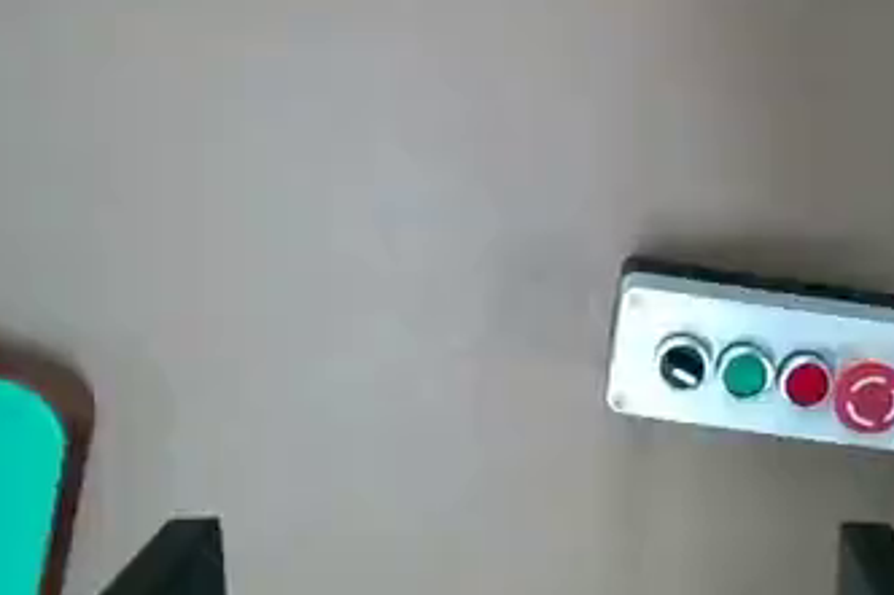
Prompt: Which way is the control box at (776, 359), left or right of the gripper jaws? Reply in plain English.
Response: To center on the control box at (776, 359), the arm must translate right.

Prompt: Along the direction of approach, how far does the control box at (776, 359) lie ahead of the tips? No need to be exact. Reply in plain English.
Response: The forward offset of the control box at (776, 359) from the gripper's fingertips along the gripper's pointing direction is 39 centimetres.

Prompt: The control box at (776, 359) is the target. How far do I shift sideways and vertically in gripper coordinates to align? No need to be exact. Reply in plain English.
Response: To center the control box at (776, 359) on the tool axis, the gripper moves 10 centimetres to the right and 8 centimetres down.

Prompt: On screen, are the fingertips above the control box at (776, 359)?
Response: No.

